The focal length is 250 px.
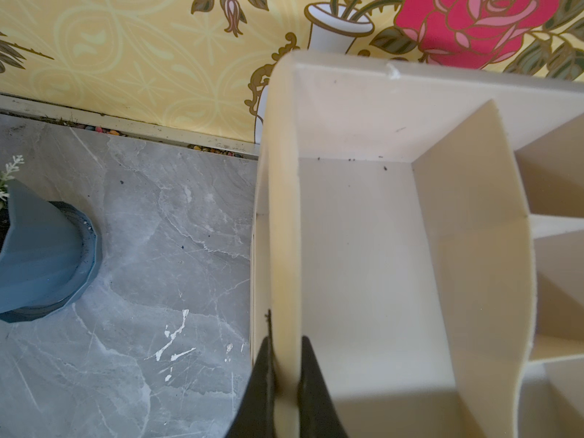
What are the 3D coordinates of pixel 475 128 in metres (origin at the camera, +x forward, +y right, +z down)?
(0.143, 0.104, -0.048)

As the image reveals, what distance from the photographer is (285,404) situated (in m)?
0.08

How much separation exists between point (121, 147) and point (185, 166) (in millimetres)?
95

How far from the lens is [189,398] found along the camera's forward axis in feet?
0.95

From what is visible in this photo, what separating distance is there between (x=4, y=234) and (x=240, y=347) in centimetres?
25.2

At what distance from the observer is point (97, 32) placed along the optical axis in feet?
0.80

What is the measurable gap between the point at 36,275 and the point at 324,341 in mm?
271

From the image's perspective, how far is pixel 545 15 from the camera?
21.0 cm

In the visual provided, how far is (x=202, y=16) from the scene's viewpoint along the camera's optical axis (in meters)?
0.22

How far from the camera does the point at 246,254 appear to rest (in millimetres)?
343

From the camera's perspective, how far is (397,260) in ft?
0.59

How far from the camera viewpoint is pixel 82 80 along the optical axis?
1.005ft

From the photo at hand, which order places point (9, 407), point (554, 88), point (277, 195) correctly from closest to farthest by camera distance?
point (277, 195), point (554, 88), point (9, 407)

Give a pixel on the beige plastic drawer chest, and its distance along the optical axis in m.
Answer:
[283,227], 0.084 m

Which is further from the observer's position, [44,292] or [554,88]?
[44,292]

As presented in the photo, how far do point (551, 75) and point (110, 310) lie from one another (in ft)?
1.79

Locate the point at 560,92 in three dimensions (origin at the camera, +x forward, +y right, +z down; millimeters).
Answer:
(135, 142, -63)

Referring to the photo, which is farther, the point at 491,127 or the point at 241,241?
the point at 241,241
